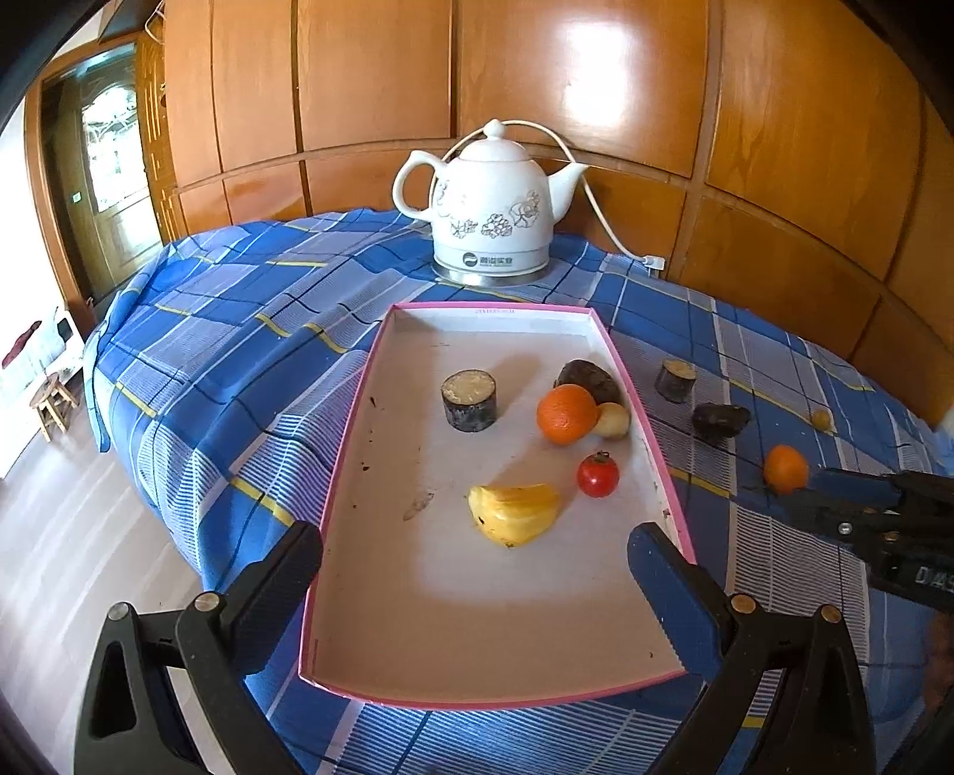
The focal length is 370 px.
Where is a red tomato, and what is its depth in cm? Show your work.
Pixel: (598, 474)
Opposite edges: (580, 489), (616, 462)
Span in pixels = sqrt((616 - 580)^2 + (489 - 462)^2) = 45 px
Physical span ≈ 2.6 cm
Distance = focal length * physical span / span in pixels = 370 * 2.6 / 45 = 21.4 cm
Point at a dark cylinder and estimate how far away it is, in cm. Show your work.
Pixel: (470, 401)
Opposite edges: (468, 369), (469, 432)
Span in pixels = sqrt((469 - 468)^2 + (432 - 369)^2) = 63 px
Physical span ≈ 4.3 cm
Distance = focal length * physical span / span in pixels = 370 * 4.3 / 63 = 25.3 cm
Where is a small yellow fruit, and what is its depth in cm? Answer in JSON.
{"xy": [613, 419], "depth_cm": 23.3}
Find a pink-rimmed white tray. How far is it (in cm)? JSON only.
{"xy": [352, 477], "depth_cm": 21.6}
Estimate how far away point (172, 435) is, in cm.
23.2
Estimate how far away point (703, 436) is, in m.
0.258
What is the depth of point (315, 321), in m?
0.329
